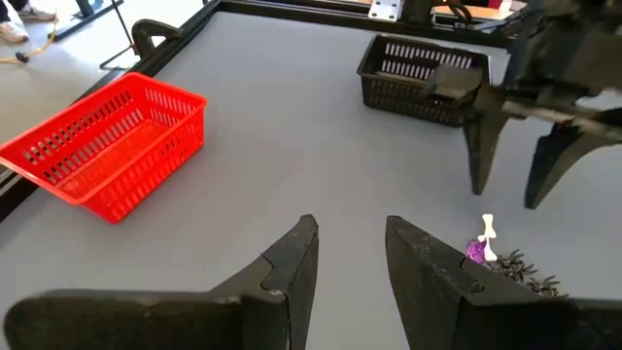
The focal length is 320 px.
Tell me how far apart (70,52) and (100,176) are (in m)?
2.428

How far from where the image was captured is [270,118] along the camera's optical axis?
1.279 ft

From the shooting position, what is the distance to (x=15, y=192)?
293mm

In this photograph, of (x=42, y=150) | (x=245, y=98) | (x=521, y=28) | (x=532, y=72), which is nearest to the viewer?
(x=532, y=72)

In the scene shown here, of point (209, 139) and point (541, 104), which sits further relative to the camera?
point (209, 139)

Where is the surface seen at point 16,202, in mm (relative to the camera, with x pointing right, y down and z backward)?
(-282, 23, -294)

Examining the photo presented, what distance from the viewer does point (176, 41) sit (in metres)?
0.483

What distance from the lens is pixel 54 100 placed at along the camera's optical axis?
1770mm

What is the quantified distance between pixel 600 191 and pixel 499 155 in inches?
4.01

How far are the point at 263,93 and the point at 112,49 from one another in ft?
7.562

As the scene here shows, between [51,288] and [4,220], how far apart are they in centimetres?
9.8

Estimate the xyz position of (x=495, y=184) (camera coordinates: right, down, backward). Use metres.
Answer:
(0.191, 0.006, -0.329)

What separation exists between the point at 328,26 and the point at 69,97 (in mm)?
1902

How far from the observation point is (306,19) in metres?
0.567

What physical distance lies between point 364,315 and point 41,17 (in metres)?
3.309

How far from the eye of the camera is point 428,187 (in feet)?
1.063

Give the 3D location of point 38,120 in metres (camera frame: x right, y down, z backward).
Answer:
(-1.471, -0.310, -1.661)

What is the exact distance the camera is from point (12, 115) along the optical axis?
1.679 m

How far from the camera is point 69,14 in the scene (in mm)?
2412

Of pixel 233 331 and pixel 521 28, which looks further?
pixel 521 28

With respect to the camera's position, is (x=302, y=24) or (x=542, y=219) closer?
(x=542, y=219)

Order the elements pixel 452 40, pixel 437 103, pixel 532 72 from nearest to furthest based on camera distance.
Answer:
1. pixel 532 72
2. pixel 437 103
3. pixel 452 40

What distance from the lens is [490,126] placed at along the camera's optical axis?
260mm
